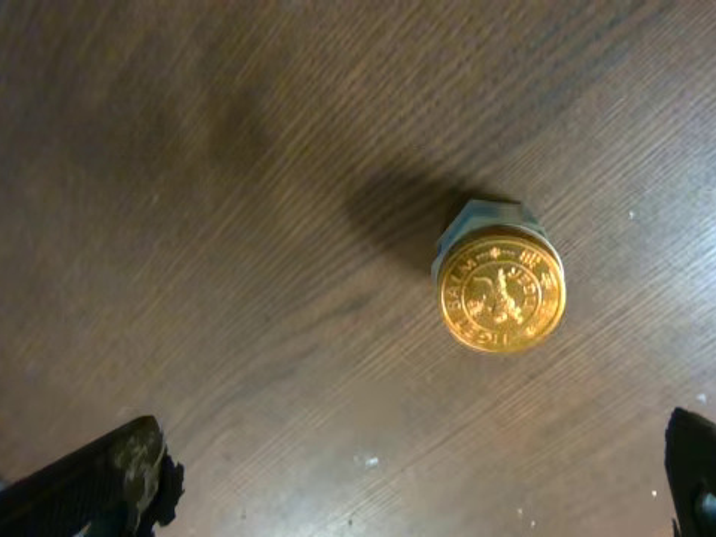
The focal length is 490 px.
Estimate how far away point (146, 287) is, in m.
0.220
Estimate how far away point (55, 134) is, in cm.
20.0
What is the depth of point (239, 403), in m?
0.237
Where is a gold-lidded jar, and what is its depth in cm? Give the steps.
Location: (495, 269)
Endpoints: (433, 276), (563, 276)
Span in pixels = 563 − 433 = 130 px
Actual span ≈ 3.8 cm
Distance = focal length × actual span / span in pixels = 490 × 3.8 / 130 = 14.3 cm
